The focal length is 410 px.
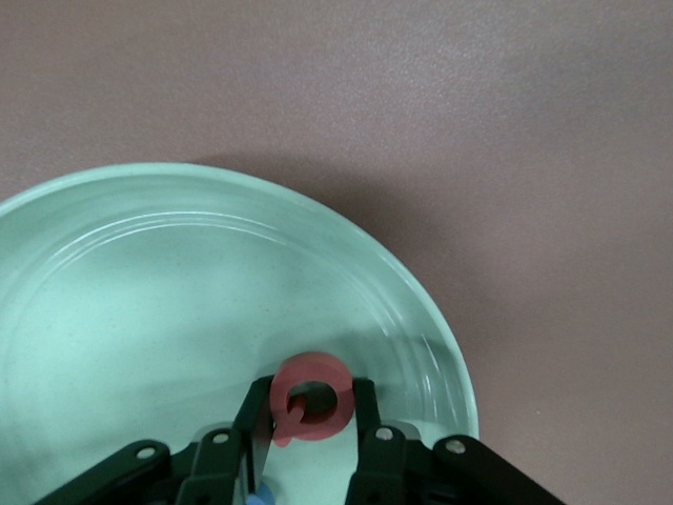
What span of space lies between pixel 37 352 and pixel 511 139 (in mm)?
190

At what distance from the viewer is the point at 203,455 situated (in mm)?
108

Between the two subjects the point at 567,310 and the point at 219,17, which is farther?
the point at 567,310

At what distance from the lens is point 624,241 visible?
0.474 feet

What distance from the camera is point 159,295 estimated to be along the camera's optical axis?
5.80 inches

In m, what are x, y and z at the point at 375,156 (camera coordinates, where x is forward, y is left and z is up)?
(0.138, -0.013, 0.033)

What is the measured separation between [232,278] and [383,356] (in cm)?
6.1

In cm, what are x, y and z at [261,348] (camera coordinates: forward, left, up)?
(15.2, 2.9, -3.5)

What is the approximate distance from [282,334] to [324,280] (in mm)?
27

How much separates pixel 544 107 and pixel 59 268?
0.177 m

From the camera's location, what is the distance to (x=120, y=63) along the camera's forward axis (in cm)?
13.2

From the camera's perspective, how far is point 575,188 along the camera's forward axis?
14.0 centimetres

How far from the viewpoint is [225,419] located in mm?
159

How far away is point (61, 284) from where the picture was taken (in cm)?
14.6

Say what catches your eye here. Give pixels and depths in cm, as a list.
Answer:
- pink letter (308, 398): 15.4 cm

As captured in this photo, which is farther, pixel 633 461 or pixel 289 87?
pixel 633 461

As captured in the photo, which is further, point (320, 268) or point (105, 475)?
point (320, 268)

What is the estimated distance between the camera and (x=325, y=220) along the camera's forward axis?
0.121 m
